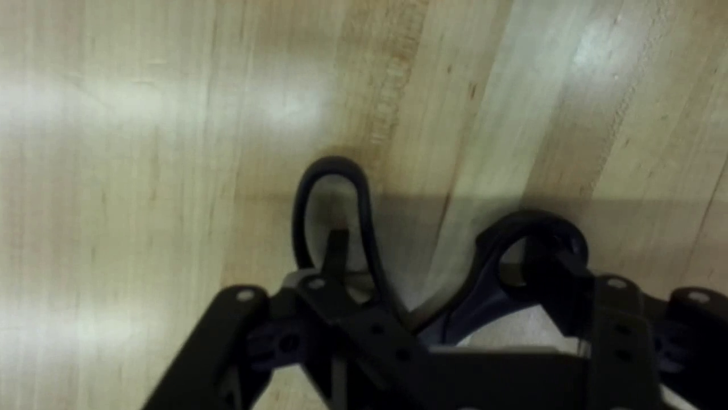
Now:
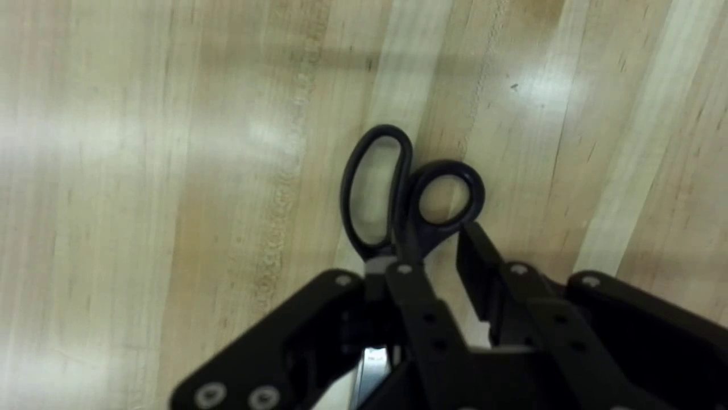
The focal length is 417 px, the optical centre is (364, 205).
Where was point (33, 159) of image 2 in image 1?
[50, 211]
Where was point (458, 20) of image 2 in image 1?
[600, 28]
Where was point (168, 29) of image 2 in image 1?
[211, 48]
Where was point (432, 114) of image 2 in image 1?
[550, 154]
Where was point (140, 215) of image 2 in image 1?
[179, 275]
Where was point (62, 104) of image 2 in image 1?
[81, 144]
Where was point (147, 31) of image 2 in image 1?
[184, 51]
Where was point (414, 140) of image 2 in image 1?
[523, 186]
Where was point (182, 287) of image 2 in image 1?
hidden
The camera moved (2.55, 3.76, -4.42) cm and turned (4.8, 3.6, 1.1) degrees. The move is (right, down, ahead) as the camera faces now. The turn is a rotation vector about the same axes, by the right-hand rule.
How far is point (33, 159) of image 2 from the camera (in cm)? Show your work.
In image 1: (50, 211)
Lens distortion: small
Corrected for the turn = (50, 211) rotated by (-4.8, -3.6, -1.1) degrees = (5, 254)
Parallax in y = 254 - 159 = 95 px
Pixels from centre = 254 - 205 = 49 px
Depth = (focal length · move down - pixels from centre · move ahead) / parallax = (417 · 3.76 - 49 · (-4.42)) / 95 = (1567.92 - (-216.58)) / 95 = 1784.5 / 95 = 18.8 cm
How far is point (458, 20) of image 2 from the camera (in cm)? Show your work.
In image 1: (600, 28)
Lens distortion: small
Corrected for the turn = (600, 28) rotated by (-4.8, -3.6, -1.1) degrees = (557, 69)
Parallax in x = 557 - 458 = 99 px
Pixels from centre = 557 - 364 = 193 px
Depth = (focal length · move right - pixels from centre · move ahead) / parallax = (417 · 2.55 - 193 · (-4.42)) / 99 = (1063.35 - (-853.06)) / 99 = 1916.41 / 99 = 19.4 cm
